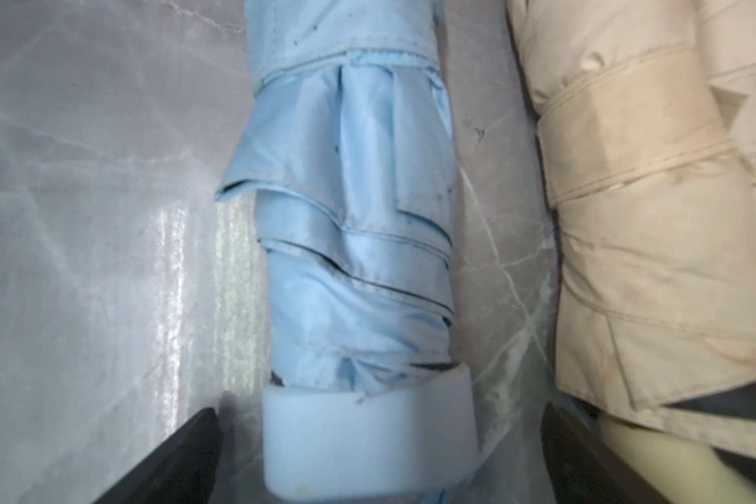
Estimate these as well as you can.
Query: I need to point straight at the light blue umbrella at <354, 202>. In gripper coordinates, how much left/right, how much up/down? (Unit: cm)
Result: left by 1, up by 6
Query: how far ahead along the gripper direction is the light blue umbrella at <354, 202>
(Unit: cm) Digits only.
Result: 1
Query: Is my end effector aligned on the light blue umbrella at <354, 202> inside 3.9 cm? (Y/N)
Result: N
